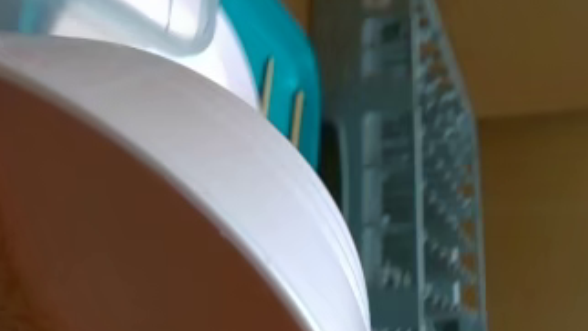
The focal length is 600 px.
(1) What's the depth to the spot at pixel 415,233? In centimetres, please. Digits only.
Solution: 49.2
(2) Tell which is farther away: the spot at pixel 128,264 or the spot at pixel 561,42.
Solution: spot at pixel 561,42
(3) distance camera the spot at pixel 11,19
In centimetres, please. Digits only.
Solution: 18.6
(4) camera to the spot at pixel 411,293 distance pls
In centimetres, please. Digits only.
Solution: 47.6
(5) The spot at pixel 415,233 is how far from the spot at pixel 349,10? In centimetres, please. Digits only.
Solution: 22.7
